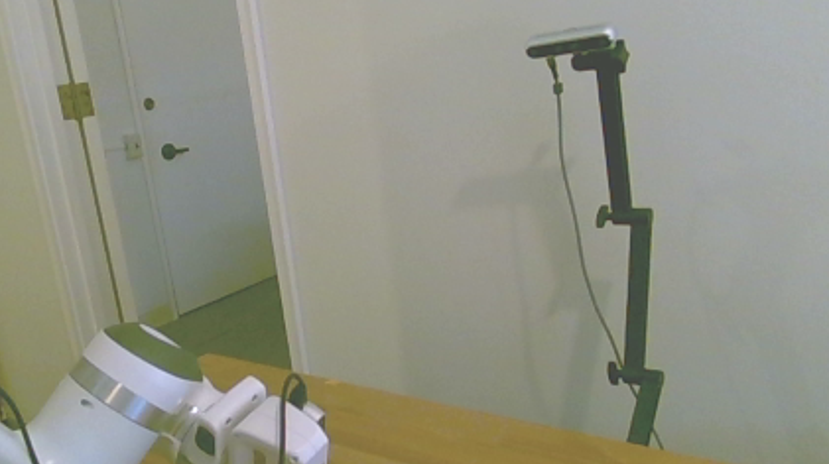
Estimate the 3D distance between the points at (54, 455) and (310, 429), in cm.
20.4
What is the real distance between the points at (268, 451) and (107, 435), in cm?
13.1
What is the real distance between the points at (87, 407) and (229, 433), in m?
0.116
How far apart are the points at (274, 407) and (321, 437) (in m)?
0.047
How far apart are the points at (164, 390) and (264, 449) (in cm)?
9.7
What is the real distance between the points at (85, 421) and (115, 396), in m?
0.030
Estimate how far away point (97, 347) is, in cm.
64.6
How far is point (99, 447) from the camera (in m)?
0.623
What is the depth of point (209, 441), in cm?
65.9
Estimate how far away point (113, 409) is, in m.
0.627
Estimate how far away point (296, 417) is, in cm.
62.6
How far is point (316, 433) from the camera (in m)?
0.617
